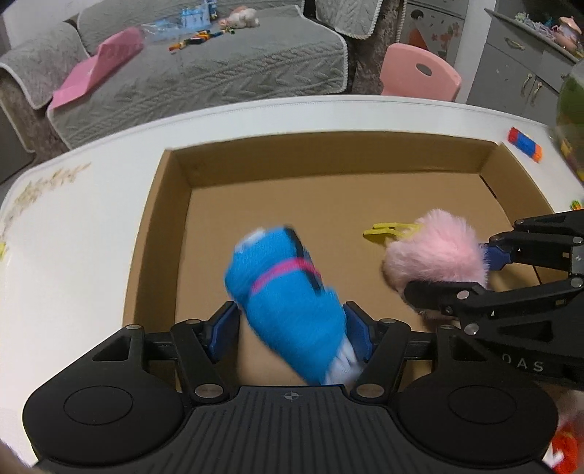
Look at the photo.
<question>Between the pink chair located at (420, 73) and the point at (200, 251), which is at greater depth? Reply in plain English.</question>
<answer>When the pink chair located at (420, 73) and the point at (200, 251) are compared by camera distance, the farther is the pink chair located at (420, 73).</answer>
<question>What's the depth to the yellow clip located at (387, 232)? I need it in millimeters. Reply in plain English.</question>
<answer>The camera is separated from the yellow clip located at (387, 232) by 188 mm.</answer>
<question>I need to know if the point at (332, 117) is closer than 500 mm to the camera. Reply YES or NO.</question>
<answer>YES.</answer>
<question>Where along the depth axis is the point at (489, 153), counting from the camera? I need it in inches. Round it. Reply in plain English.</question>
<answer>The range from the camera to the point at (489, 153) is 9 in.</answer>
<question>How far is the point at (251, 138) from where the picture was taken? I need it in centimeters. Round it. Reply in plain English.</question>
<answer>The estimated depth of the point at (251, 138) from the camera is 20 cm.</answer>
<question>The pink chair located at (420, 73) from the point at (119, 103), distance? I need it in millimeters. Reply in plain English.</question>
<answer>Taking depth into account, the pink chair located at (420, 73) and the point at (119, 103) are 964 mm apart.</answer>
